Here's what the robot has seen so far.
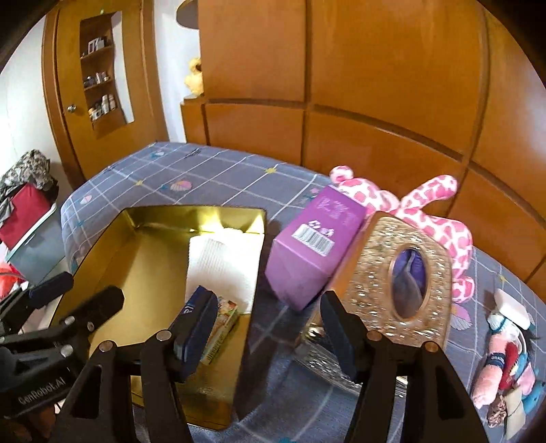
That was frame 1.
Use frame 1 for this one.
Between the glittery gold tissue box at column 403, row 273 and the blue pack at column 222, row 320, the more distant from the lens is the blue pack.
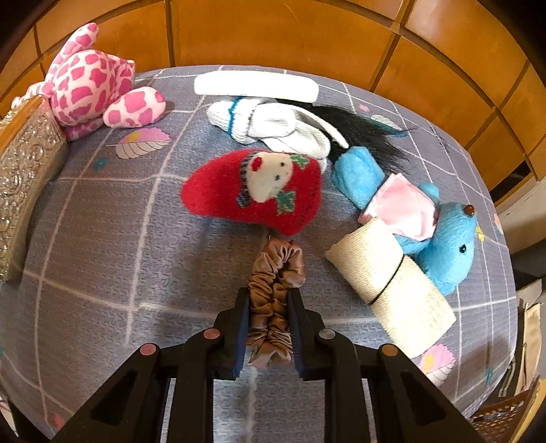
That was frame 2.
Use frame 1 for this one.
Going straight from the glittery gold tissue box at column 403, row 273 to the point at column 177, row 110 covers 1901mm.
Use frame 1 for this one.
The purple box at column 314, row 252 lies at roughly 178mm from the camera.
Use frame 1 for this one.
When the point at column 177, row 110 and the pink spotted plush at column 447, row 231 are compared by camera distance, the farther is the point at column 177, row 110.
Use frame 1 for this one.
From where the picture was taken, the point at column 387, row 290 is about 137mm away.
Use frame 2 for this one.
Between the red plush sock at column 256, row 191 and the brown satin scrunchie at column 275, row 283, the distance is 56mm.
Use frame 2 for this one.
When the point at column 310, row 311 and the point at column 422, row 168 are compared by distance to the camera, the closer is the point at column 310, row 311.
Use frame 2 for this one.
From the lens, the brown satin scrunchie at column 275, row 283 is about 112mm away.
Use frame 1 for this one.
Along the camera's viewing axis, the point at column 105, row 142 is 1194mm out.
